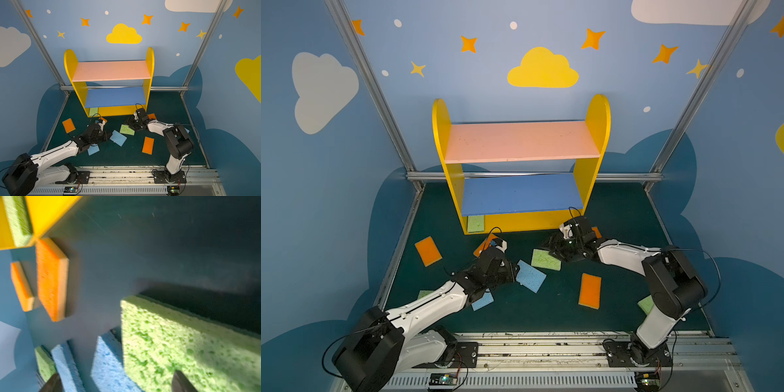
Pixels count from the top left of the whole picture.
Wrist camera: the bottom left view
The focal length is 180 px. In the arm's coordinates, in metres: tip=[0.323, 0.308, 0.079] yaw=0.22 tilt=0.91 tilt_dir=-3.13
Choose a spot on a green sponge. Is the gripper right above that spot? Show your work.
Green sponge: pixel (227, 367)
Where the gripper would land: (164, 345)
Offset right in the image ≈ 0.039 m
Offset up in the image ≈ 0.009 m (measured parallel to the ground, though from here the point appears below the landing spot)
Image right, in the arm's axes = (cos(yaw), sin(yaw)) = (cos(0.22), sin(0.22)) = (0.976, 0.218)
Image up, in the arm's axes = (-sin(yaw), cos(yaw)) = (-0.218, 0.976)
Move = offset right * image right + offset up * image up = 0.039 * (0.976, 0.218) + 0.009 * (-0.218, 0.976) = (0.036, 0.017) m
New position = tip + move = (0.323, 0.308) + (0.036, 0.017) = (0.359, 0.325) m
Length of the move = sqrt(0.036^2 + 0.017^2) = 0.040 m
Lined up (within 0.02 m)? 0.040 >= 0.02, so no
